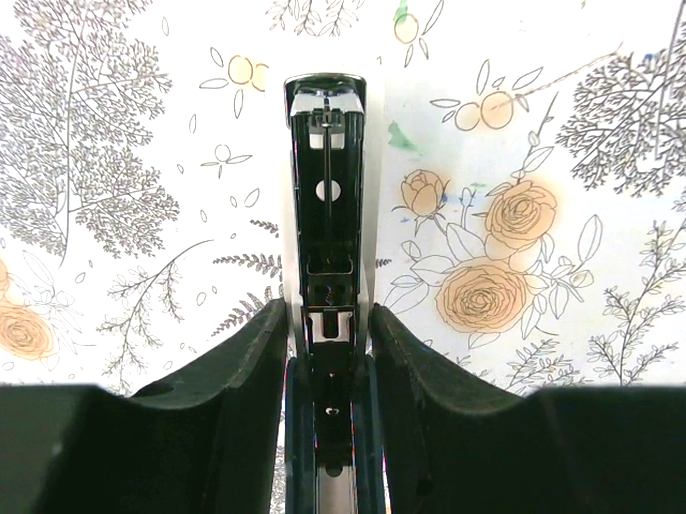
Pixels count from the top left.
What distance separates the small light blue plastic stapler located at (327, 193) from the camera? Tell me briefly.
Roughly 4.0 inches from the viewpoint.

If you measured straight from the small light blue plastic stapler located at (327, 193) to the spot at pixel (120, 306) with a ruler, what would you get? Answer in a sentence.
My estimate is 6.0 inches.

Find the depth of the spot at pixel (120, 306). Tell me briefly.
About 8.1 inches.

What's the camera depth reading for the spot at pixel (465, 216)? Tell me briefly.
6.6 inches.

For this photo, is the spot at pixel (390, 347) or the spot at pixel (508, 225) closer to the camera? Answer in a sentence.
The spot at pixel (390, 347) is closer.

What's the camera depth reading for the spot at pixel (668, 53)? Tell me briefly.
Estimated at 5.2 inches.

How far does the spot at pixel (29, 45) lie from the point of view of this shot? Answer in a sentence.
I'd estimate 5.9 inches.

